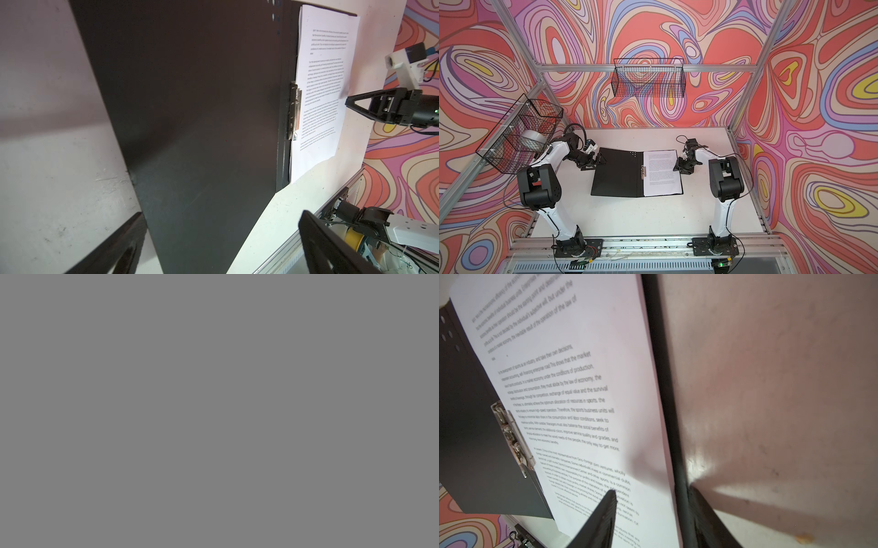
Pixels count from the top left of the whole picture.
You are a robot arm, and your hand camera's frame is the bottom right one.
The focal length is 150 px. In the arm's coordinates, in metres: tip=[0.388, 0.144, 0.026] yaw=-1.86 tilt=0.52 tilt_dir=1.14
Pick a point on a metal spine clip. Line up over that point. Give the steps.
Metal spine clip: pixel (512, 435)
Going straight down, the gripper lands at: (656, 485)
Offset right in the image ~ -0.194 m
Offset up in the image ~ -0.018 m (measured parallel to the ground, though from here the point appears above the landing spot)
Image right, in the arm's axes = (cos(yaw), sin(yaw)) = (cos(-1.86), sin(-1.86)) = (-0.285, -0.958)
Image up, in the arm's axes = (-sin(yaw), cos(yaw)) = (0.958, -0.285)
Move = offset right * image right + offset up * image up = -0.194 * (-0.285, -0.958) + (-0.018) * (0.958, -0.285) = (0.038, 0.191) m
New position = tip + move = (0.388, 0.144) + (0.038, 0.191) = (0.426, 0.335) m
Length of the move = sqrt(0.038**2 + 0.191**2) = 0.195 m
Already lined up (within 0.02 m)? 0.195 >= 0.02, so no
